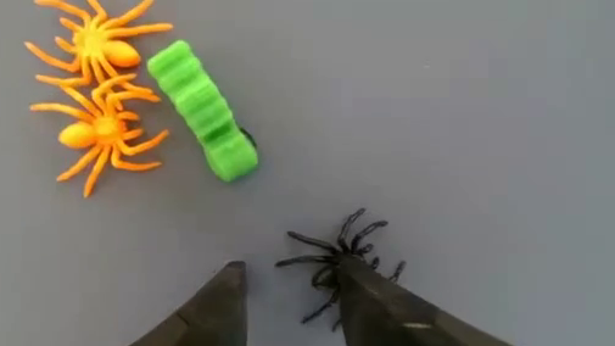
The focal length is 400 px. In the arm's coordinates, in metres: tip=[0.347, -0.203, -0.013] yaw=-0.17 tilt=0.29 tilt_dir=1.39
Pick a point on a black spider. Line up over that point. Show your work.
Black spider: at (337, 258)
Spot straight below the gripper: (290, 283)
Offset right in the picture ≈ 0.012 m
Offset up in the picture ≈ 0.007 m
Picture right, in the arm's axes = (cos(yaw), sin(yaw)) = (cos(-0.17), sin(-0.17)) = (0.986, -0.169)
Picture up, in the arm's axes = (-sin(yaw), cos(yaw)) = (0.169, 0.986)
Move = offset right × picture right + offset up × picture up = 0.012 × (0.986, -0.169) + 0.007 × (0.169, 0.986) = (0.013, 0.005) m
Goal = tip + move = (0.347, -0.203) + (0.013, 0.005) = (0.360, -0.198) m
Length of the move = √(0.013² + 0.005²) = 0.014 m
Lined up already (within 0.02 m)? 0.014 < 0.02, so yes
